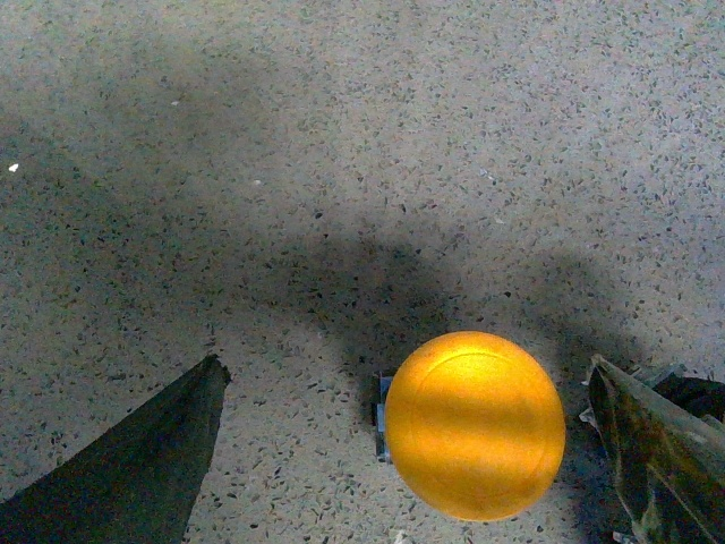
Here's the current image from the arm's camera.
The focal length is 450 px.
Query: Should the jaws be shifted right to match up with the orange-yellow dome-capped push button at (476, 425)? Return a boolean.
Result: True
